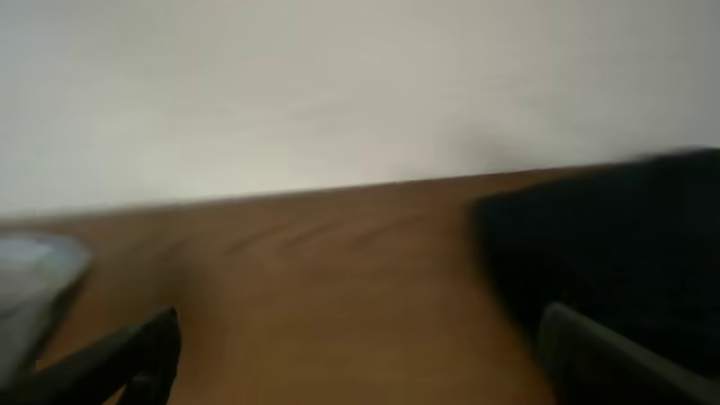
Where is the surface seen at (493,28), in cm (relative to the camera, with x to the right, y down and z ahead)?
(13.0, -16.4, 34.6)

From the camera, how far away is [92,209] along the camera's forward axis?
0.655m

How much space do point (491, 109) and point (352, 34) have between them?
17.8cm

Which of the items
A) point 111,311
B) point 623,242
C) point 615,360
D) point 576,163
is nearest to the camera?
point 615,360

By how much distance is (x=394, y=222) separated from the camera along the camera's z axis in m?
0.497

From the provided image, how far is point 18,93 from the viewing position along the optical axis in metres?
0.462

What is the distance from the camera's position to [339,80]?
1.324 feet

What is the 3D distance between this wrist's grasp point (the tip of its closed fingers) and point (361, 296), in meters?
0.355

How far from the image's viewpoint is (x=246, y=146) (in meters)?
0.497

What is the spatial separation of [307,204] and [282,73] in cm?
21.4

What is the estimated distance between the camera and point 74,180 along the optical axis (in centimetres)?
59.3

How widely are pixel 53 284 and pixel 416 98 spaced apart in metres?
0.609

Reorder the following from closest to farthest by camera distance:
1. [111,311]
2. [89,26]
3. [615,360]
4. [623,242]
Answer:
[615,360]
[623,242]
[89,26]
[111,311]

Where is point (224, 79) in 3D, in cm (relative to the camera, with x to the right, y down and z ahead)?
(-15.1, -13.9, 41.6)

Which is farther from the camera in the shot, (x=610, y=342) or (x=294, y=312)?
(x=294, y=312)

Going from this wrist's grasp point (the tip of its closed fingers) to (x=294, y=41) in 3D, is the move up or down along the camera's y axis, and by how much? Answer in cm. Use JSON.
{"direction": "up", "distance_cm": 19.9}

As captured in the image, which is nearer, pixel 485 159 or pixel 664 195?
pixel 664 195

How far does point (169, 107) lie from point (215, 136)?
6.4 cm

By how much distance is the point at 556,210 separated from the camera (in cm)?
37.4

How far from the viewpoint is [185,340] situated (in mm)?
465

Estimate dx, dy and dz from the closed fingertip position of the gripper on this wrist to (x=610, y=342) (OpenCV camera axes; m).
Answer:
(0.050, -0.007, -0.023)

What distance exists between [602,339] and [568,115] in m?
0.411

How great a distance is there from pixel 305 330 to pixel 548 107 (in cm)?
37.9

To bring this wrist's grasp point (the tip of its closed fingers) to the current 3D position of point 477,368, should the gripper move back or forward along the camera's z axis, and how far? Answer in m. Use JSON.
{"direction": "forward", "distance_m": 0.265}

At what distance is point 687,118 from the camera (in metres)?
0.409

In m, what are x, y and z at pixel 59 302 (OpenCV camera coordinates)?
(-0.453, 0.154, 0.550)

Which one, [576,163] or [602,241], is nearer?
[602,241]
